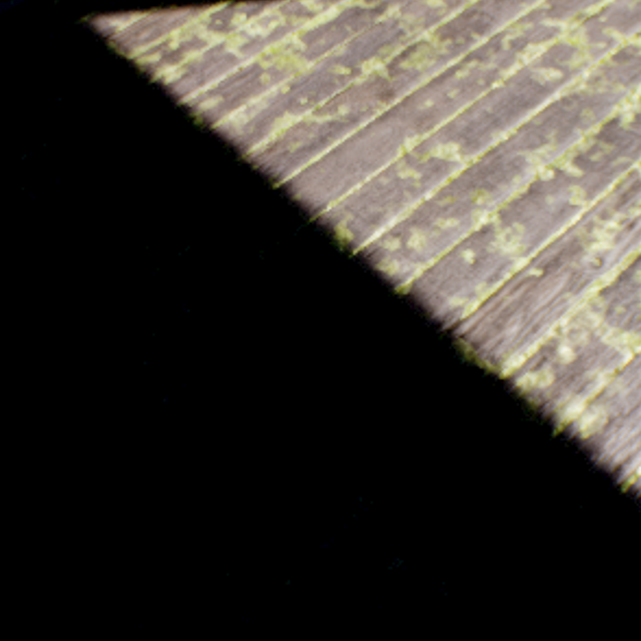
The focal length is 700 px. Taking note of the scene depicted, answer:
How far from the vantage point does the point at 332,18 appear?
3540 millimetres

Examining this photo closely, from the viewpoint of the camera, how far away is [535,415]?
236 centimetres

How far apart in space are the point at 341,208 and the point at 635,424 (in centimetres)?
136

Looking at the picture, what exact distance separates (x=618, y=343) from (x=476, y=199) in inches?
31.5

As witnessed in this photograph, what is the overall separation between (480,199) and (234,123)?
1.21 meters

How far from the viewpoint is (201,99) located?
10.9ft

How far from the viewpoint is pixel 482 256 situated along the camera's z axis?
8.86ft

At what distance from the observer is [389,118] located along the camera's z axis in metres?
3.13

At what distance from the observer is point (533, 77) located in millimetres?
3174

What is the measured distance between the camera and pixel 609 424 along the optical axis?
233 centimetres

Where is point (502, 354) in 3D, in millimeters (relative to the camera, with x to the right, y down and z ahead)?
(644, 105, 2486)

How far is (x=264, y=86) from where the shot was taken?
10.9 ft

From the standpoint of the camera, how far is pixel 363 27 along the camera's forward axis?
137 inches

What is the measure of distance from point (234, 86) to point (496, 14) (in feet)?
4.56

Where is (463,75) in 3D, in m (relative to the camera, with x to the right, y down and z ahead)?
(0.68, -1.18, 3.23)

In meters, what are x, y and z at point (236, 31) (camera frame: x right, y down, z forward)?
(-0.44, -1.54, 3.56)
